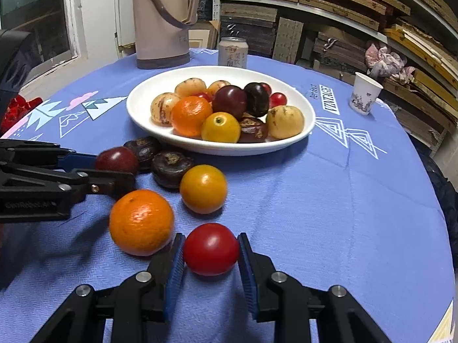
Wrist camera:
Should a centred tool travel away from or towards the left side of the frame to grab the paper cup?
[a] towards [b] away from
[b] away from
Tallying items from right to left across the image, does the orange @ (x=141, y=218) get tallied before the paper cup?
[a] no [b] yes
[a] no
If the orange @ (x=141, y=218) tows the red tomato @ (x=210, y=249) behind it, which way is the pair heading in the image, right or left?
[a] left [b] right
[a] left
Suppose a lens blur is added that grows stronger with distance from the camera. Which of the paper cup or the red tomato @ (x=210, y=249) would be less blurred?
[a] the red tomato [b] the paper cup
[a] the red tomato
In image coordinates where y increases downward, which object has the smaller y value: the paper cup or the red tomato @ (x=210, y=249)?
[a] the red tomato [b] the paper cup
[b] the paper cup
